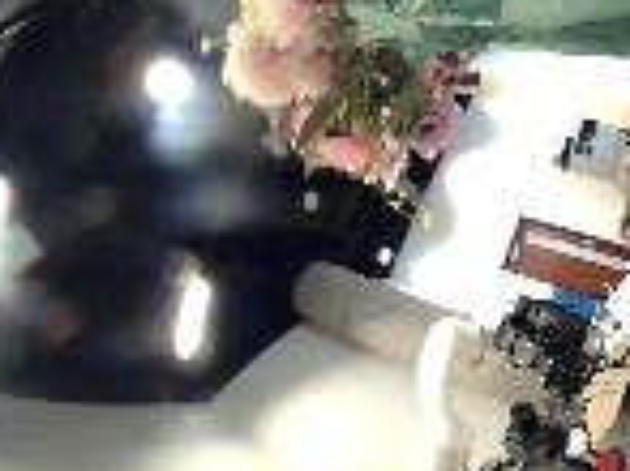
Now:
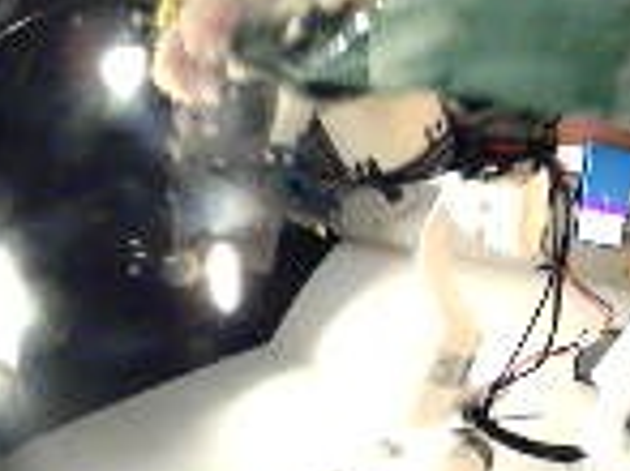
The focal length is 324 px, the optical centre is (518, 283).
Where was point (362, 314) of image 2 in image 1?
[314, 399]
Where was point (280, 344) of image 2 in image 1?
[222, 409]
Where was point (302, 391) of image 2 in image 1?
[241, 461]
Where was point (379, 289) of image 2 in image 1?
[335, 378]
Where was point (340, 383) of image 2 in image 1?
[282, 462]
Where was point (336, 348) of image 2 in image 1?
[282, 427]
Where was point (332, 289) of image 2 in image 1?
[287, 366]
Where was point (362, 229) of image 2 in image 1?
[330, 315]
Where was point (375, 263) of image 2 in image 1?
[334, 351]
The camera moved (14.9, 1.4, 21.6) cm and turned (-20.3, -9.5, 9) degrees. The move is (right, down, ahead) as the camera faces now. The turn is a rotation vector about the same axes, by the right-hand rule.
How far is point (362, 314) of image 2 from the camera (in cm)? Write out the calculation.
In image 1: (314, 399)
Lens distortion: too large to triangulate
Estimated depth ≈ 250.7 cm
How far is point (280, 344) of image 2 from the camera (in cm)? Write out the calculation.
In image 1: (222, 409)
Lens distortion: too large to triangulate
Estimated depth ≈ 229.0 cm
